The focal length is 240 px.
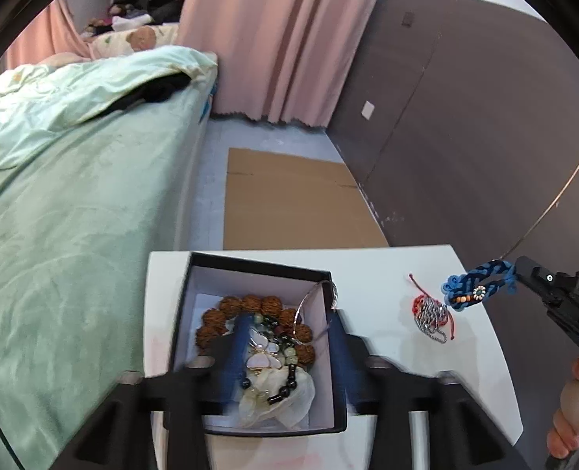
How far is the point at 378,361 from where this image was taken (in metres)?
0.075

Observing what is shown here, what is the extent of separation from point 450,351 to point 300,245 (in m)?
0.676

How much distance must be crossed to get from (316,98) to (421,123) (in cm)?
78.7

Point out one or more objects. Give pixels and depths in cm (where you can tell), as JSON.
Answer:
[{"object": "black jewelry box", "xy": [191, 290]}, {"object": "blue braided bracelet", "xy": [478, 285]}, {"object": "dark wall panel", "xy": [462, 136], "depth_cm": 62.1}, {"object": "green bed", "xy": [69, 216]}, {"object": "thin silver hoop", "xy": [304, 303]}, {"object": "white table", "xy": [381, 266], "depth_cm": 28.0}]

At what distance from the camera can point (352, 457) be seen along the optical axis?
13.0cm

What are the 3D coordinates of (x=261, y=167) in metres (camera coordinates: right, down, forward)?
(-0.134, -0.327, 1.141)

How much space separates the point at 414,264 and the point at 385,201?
2.661 feet

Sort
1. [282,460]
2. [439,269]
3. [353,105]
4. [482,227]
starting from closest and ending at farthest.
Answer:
[282,460] < [439,269] < [482,227] < [353,105]

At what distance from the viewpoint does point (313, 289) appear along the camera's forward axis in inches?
7.33

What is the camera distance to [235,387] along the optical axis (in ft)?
0.207

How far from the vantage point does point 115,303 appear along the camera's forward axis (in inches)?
6.68

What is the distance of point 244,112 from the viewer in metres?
1.399

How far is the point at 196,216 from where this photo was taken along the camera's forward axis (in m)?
0.838

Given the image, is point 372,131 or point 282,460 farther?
point 372,131

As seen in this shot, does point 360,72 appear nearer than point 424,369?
No

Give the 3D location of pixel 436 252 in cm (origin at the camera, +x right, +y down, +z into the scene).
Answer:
(22.9, 2.4, 32.8)

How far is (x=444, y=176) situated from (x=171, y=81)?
0.900 metres

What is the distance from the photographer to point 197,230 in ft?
2.623
